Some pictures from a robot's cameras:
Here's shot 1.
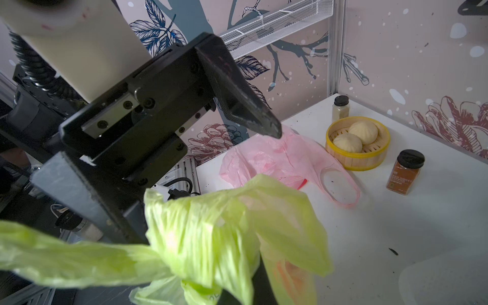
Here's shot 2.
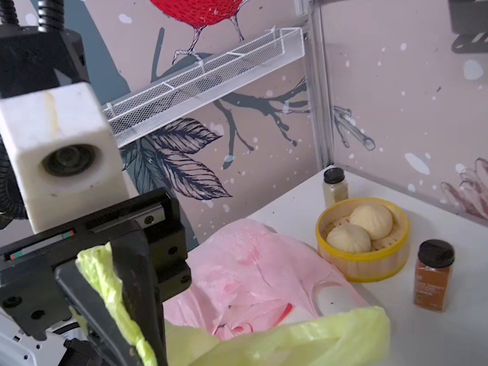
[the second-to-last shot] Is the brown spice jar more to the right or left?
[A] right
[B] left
A
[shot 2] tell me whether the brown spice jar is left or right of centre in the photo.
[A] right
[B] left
A
